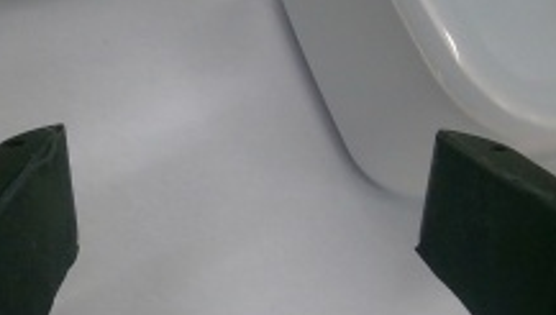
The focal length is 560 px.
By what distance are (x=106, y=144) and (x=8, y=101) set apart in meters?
0.032

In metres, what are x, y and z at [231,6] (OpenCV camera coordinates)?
(-0.018, -0.059, 0.217)

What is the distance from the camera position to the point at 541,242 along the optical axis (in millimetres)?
84

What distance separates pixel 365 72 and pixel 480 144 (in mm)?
94

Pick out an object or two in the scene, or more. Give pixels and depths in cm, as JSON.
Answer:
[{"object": "white container", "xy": [490, 11], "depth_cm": 16.7}]

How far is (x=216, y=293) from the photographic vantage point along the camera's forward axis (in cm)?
15.9

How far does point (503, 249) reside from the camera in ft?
0.299

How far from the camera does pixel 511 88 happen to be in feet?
0.518

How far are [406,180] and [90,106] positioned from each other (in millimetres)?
111

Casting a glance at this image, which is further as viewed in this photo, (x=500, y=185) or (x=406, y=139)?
(x=406, y=139)

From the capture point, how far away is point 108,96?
17.4 centimetres

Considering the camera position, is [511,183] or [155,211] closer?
[511,183]

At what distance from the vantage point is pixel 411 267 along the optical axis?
195 millimetres

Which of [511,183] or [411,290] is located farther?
[411,290]

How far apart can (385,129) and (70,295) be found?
11.6 centimetres

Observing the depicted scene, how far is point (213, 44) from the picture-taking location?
0.204 m

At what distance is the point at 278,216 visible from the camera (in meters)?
0.181

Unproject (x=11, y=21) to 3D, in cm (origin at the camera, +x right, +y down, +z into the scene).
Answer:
(-8.6, -4.4, 17.1)
